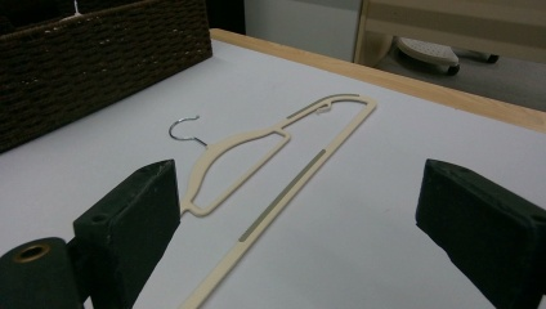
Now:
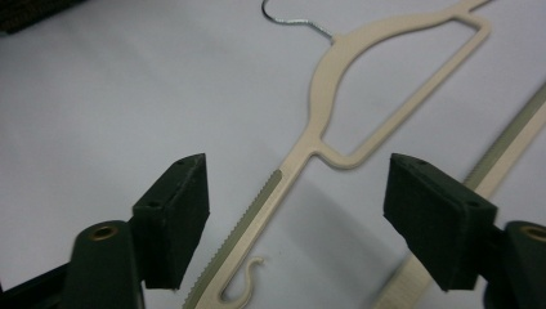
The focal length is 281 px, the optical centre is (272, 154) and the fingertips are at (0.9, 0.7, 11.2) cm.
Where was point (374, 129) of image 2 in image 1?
[222, 193]
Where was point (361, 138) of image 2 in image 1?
[214, 198]
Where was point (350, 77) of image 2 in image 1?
[214, 167]
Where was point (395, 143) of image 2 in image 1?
[232, 199]
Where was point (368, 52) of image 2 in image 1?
[226, 152]
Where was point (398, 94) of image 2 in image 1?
[238, 173]
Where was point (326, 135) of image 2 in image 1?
[195, 199]
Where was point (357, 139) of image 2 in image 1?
[212, 199]
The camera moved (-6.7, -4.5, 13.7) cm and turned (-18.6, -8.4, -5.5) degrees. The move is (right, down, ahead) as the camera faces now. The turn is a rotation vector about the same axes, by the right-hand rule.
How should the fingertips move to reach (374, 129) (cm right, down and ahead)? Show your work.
In image 1: (222, 193)
Lens distortion: small
Corrected for the turn = (222, 193) rotated by (18.6, 8.4, 5.5) degrees = (265, 98)
Parallax in x = 265 - 374 = -109 px
Pixels from centre = 265 - 272 = -7 px
Depth = (focal length * move right - pixels from centre * move ahead) / parallax = (281 * (-6.7) - (-7) * 13.7) / (-109) = (-1882.7 - (-95.9)) / (-109) = -1786.8 / (-109) = 16.4 cm
Right of the camera = (x - centre x) * depth / focal length = (374 - 272) * 16.4 / 281 = 6.0 cm
Down from the camera = (y - centre y) * depth / focal length = (129 - 154) * 16.4 / 281 = -1.5 cm
From the fingertips = (right, down, depth) - fingertips = (6.0, -1.5, 16.4) - (0.9, 0.7, 11.2) = (5.1, -2.2, 5.2) cm
If I closed now, would that point be between the fingertips? no
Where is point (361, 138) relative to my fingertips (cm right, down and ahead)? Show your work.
In image 1: (214, 198)
Lens distortion: small
Corrected for the turn = (214, 198) rotated by (18.6, 8.4, 5.5) degrees = (257, 102)
Parallax in x = 257 - 361 = -104 px
Pixels from centre = 257 - 272 = -15 px
Depth = (focal length * move right - pixels from centre * move ahead) / parallax = (281 * (-6.7) - (-15) * 13.7) / (-104) = (-1882.7 - (-205.5)) / (-104) = -1677.2 / (-104) = 16.1 cm
Right of the camera = (x - centre x) * depth / focal length = (361 - 272) * 16.1 / 281 = 5.1 cm
Down from the camera = (y - centre y) * depth / focal length = (138 - 154) * 16.1 / 281 = -0.9 cm
From the fingertips = (right, down, depth) - fingertips = (5.1, -0.9, 16.1) - (0.9, 0.7, 11.2) = (4.2, -1.6, 4.9) cm
If I closed now, would that point be between the fingertips? no
